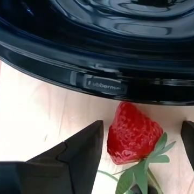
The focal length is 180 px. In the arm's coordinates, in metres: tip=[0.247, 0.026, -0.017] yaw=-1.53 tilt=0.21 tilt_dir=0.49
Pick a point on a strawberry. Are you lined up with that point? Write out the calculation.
Strawberry: at (131, 133)
Going straight down, the gripper lands at: (139, 129)
Offset right in the picture ≈ -0.004 m
Offset up in the picture ≈ 0.003 m
Picture right, in the arm's axes = (cos(yaw), sin(yaw)) = (cos(-1.53), sin(-1.53)) = (0.041, -0.999)
Picture up, in the arm's axes = (-sin(yaw), cos(yaw)) = (0.999, 0.041)
Move = offset right · picture right + offset up · picture up = -0.004 · (0.041, -0.999) + 0.003 · (0.999, 0.041) = (0.003, 0.004) m
Goal = tip + move = (0.247, 0.026) + (0.003, 0.004) = (0.250, 0.030) m
Distance to move = √(0.003² + 0.004²) = 0.005 m
Lined up (within 0.02 m)? 0.005 < 0.02, so yes
